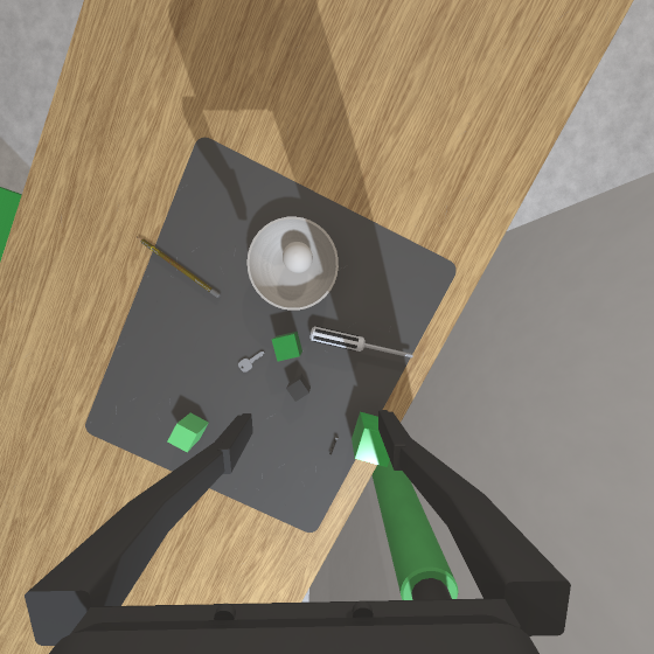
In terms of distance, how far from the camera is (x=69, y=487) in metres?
0.37

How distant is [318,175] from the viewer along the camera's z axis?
31.7cm

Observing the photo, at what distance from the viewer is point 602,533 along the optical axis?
0.32m

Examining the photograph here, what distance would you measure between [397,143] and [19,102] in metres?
1.89

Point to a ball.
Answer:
(297,257)

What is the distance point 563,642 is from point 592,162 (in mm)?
1675

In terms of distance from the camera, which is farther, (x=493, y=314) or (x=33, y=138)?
(x=33, y=138)

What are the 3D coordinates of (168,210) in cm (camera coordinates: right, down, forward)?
(-22.3, -16.3, 32.4)

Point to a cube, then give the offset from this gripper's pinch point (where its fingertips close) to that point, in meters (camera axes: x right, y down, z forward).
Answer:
(298, 388), offset (-0.032, 0.020, 0.164)

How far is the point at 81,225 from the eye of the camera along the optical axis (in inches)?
12.94

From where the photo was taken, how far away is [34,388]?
35.5 cm

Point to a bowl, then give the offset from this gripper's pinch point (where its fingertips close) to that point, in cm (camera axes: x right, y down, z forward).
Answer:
(283, 280), offset (-5.4, -13.1, 16.8)

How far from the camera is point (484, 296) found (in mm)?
822

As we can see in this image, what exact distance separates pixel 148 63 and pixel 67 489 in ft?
2.11

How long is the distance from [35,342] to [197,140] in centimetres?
38.4

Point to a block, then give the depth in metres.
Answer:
(287,346), 0.310 metres

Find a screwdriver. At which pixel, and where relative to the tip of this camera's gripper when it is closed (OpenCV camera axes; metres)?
[347,341], offset (0.036, -0.046, 0.158)

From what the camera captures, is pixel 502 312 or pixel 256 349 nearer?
pixel 256 349

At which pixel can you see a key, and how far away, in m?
(249, 362), 0.342 m

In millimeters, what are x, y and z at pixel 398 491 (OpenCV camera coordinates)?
(157, 358, 504)

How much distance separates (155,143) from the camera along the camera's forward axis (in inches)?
12.42

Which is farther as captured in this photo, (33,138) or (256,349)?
(33,138)

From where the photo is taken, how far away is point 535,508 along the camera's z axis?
1.330ft
